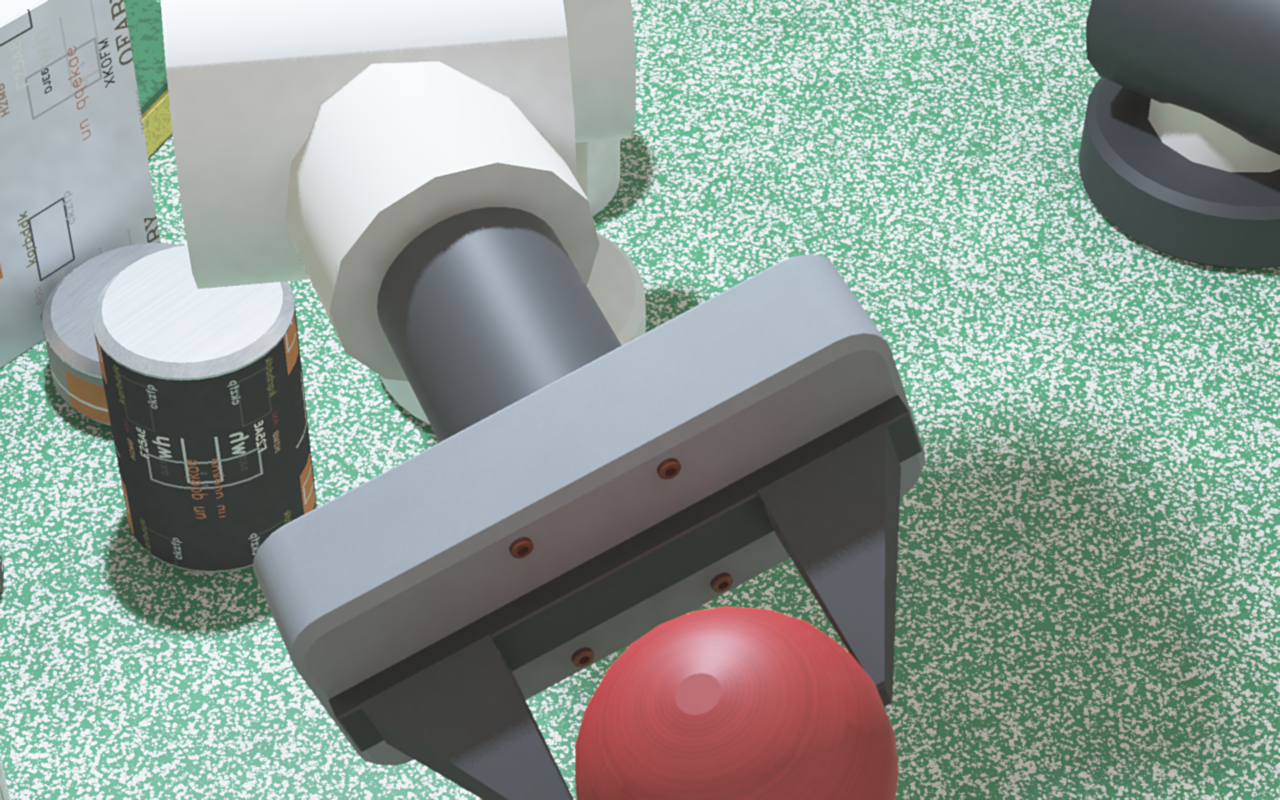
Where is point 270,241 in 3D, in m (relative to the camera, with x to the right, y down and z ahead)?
(-0.088, -0.038, 0.639)

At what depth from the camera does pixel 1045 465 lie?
108.0 centimetres

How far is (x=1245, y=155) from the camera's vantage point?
115.7 centimetres

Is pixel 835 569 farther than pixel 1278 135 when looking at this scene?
No

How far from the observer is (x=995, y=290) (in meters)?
1.16

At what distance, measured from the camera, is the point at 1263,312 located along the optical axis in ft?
3.77

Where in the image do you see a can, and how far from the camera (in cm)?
[204,411], 97.1 cm

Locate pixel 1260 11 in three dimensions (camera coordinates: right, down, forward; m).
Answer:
(0.256, -0.160, 1.101)

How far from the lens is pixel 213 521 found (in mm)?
1009

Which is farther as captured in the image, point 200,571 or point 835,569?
point 200,571

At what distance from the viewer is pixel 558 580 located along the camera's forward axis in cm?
55.3

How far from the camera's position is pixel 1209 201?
1.15 meters

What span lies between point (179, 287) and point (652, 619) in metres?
0.46

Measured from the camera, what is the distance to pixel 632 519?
0.55m

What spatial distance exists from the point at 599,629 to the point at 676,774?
0.09 meters

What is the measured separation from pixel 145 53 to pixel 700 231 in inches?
10.69

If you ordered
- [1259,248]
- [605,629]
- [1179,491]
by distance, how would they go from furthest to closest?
[1259,248] > [1179,491] > [605,629]

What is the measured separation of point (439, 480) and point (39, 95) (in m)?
0.57
